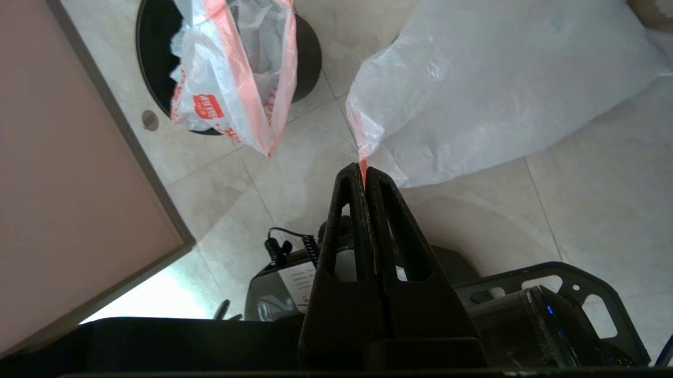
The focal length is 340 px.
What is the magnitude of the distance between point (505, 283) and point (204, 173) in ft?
2.794

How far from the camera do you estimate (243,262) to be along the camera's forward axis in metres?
1.002

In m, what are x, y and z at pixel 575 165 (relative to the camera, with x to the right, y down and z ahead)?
(0.446, -0.044, 0.631)

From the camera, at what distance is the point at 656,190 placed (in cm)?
59.3

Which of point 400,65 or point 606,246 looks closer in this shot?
point 400,65

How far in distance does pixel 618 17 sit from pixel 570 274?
0.449m

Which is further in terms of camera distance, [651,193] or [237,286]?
[237,286]

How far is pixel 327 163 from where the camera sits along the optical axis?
83.2 cm

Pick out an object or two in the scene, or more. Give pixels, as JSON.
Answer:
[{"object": "full trash bag", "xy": [499, 89]}]

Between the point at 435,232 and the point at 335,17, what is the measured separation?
53.0 cm

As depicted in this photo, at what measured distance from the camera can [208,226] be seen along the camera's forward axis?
1.009 metres

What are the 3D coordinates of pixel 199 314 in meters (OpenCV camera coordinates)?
(-0.466, 0.422, 1.131)

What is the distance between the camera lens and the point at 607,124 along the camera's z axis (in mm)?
594

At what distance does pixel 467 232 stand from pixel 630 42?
430mm

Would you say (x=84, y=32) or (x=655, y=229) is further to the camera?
(x=84, y=32)

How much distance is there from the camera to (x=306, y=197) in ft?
2.875

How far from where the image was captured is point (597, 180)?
0.624 metres

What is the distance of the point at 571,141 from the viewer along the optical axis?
2.047ft
